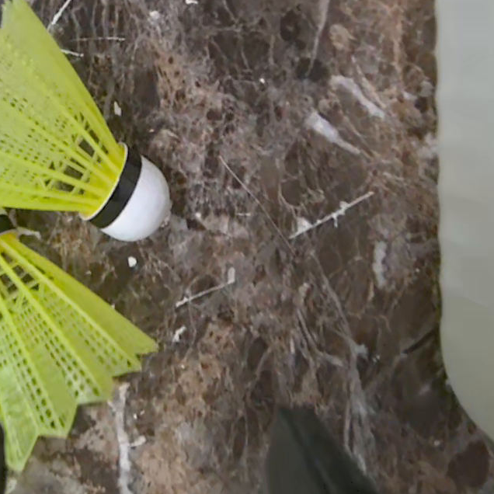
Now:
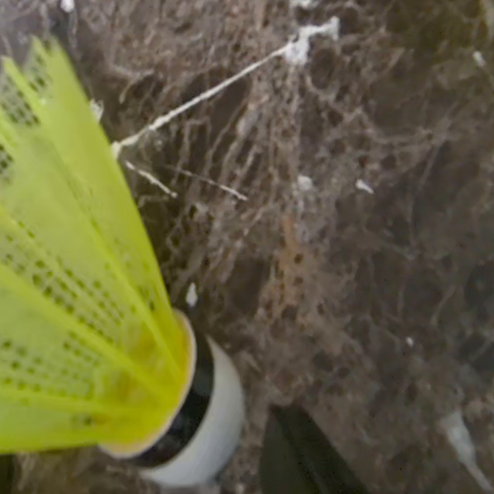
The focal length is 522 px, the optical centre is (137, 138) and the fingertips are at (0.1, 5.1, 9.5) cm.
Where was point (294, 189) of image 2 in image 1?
[150, 21]
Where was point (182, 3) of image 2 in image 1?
out of view
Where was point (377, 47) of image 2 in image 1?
out of view
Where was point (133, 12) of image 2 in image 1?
out of view
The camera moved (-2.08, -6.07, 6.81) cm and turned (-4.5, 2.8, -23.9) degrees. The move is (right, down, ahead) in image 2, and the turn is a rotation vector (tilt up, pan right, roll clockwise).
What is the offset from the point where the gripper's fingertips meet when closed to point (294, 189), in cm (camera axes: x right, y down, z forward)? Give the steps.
Match in image 1: (150, 21)
Lens distortion: small
Without the rotation = (150, 21) rotated by (4.5, -2.8, 23.9) degrees = (181, -11)
Disparity in y = -11 − 189 = -200 px
Pixels from centre = -11 − 138 = -149 px
Depth = (focal length × move down − pixels from centre × move ahead) / disparity = (522 × (-6.07) − (-149) × 6.81) / (-200) = (-3168.54 − (-1014.69)) / (-200) = -2153.85 / (-200) = 10.8 cm
Right of the camera = (x − centre x) × depth / focal length = (294 − 137) × 10.8 / 522 = 3.2 cm
Down from the camera = (y − centre y) × depth / focal length = (189 − 138) × 10.8 / 522 = 1.1 cm
Offset = (right, down, depth) − fingertips = (3.2, 1.1, 10.8) − (0.1, 5.1, 9.5) = (3.1, -4.0, 1.3) cm
Between the fingers? no
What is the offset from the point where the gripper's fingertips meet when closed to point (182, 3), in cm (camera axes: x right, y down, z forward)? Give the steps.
Match in image 1: out of view, so can't triangulate
Depth ≈ 10.9 cm
Right of the camera ≈ 0.9 cm
Down from the camera ≈ -2.6 cm
Offset = (right, down, depth) − fingertips = (0.9, -2.6, 10.9) − (0.1, 5.1, 9.5) = (0.8, -7.7, 1.4) cm
Between the fingers? no
